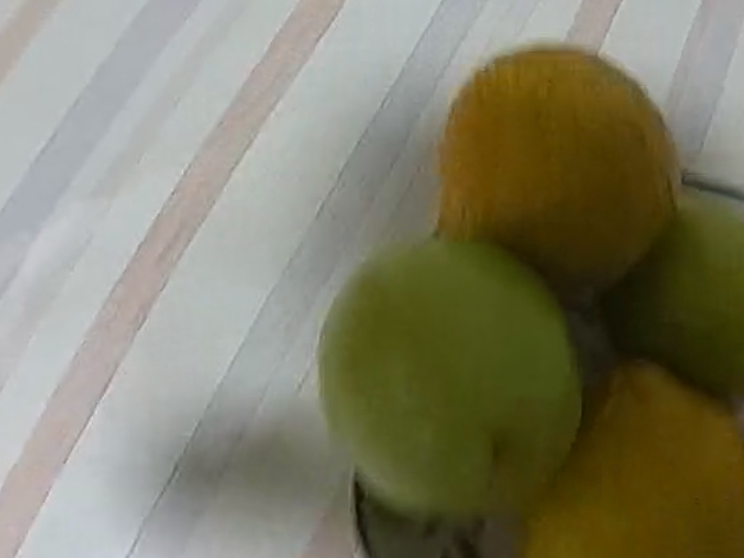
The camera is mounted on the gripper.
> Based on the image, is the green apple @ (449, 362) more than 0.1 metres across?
nope
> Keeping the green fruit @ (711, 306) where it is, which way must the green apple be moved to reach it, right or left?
right
